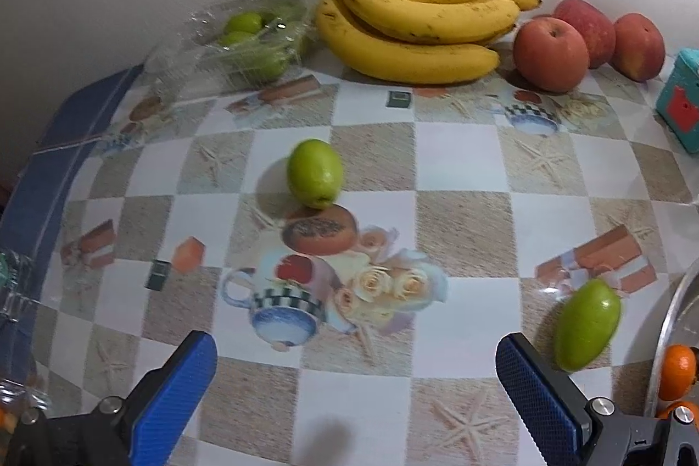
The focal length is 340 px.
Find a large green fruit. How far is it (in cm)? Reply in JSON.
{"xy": [590, 314], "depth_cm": 14.7}
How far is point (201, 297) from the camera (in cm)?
22.2
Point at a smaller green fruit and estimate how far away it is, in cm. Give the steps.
Position in the image: (315, 173)
Edges: (304, 204), (325, 142)
Apparent size = sqrt((325 - 304)^2 + (204 - 142)^2) = 65 px
Actual size ≈ 4.3 cm
Distance = focal length * actual size / apparent size = 340 * 4.3 / 65 = 22.5 cm
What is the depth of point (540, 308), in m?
0.184
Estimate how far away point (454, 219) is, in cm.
21.8
